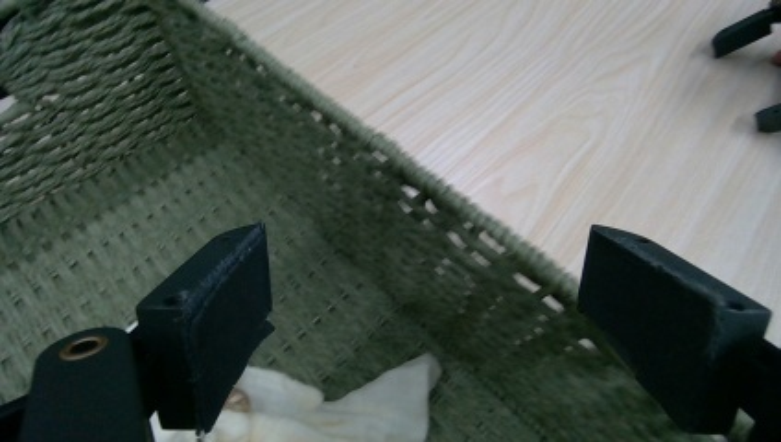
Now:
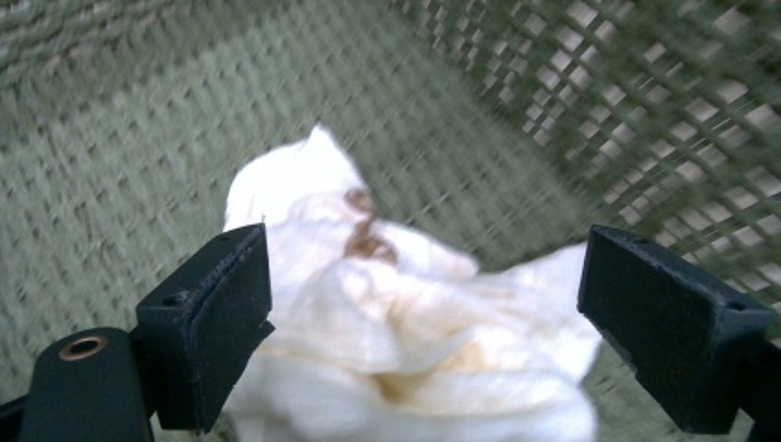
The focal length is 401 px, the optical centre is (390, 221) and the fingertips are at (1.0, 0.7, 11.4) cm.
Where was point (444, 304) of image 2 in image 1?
[288, 438]
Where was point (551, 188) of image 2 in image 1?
[386, 314]
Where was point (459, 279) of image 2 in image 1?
[306, 410]
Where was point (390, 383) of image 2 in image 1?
out of view
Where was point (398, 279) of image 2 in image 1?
[249, 422]
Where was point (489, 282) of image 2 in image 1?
[328, 411]
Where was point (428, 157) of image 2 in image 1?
[286, 299]
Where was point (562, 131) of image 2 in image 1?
[390, 261]
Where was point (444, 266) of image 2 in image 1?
[295, 400]
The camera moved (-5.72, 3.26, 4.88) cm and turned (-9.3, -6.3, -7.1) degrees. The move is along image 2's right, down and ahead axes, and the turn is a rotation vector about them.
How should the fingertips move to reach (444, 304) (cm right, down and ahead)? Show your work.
Same point in image 1: (288, 438)
Lens distortion: small
Corrected for the turn = (288, 438) rotated by (9.3, 6.3, 7.1) degrees = (319, 346)
Shift in x = 319 - 444 = -125 px
Pixels from centre = 319 - 390 = -71 px
Depth = (focal length · move right - pixels from centre · move ahead) / shift = (401 · (-5.72) - (-71) · 4.88) / (-125) = (-2293.72 - (-346.48)) / (-125) = -1947.24 / (-125) = 15.6 cm
Right of the camera = (x - centre x) · depth / focal length = (444 - 390) · 15.6 / 401 = 2.1 cm
Down from the camera = (y - centre y) · depth / focal length = (304 - 221) · 15.6 / 401 = 3.2 cm
Offset = (right, down, depth) - fingertips = (2.1, 3.2, 15.6) - (1.0, 0.7, 11.4) = (1.1, 2.5, 4.2) cm
Between the fingers? no
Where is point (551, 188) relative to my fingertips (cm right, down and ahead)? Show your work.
Same point in image 1: (386, 314)
Lens distortion: small
Corrected for the turn = (386, 314) rotated by (9.3, 6.3, 7.1) degrees = (422, 249)
Shift in x = 422 - 551 = -129 px
Pixels from centre = 422 - 390 = 32 px
Depth = (focal length · move right - pixels from centre · move ahead) / shift = (401 · (-5.72) - 32 · 4.88) / (-129) = (-2293.72 - 156.16) / (-129) = -2449.88 / (-129) = 19.0 cm
Right of the camera = (x - centre x) · depth / focal length = (551 - 390) · 19.0 / 401 = 7.6 cm
Down from the camera = (y - centre y) · depth / focal length = (188 - 221) · 19.0 / 401 = -1.6 cm
Offset = (right, down, depth) - fingertips = (7.6, -1.6, 19.0) - (1.0, 0.7, 11.4) = (6.6, -2.3, 7.6) cm
Between the fingers? no
